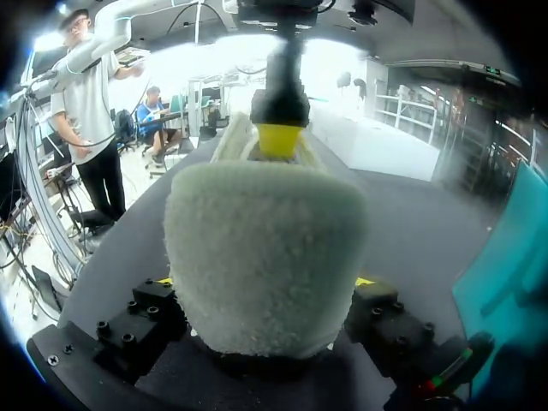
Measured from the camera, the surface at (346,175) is 318mm away.
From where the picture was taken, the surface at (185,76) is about 1362mm away.
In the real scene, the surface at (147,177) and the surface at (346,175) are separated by 2483mm, point to point.
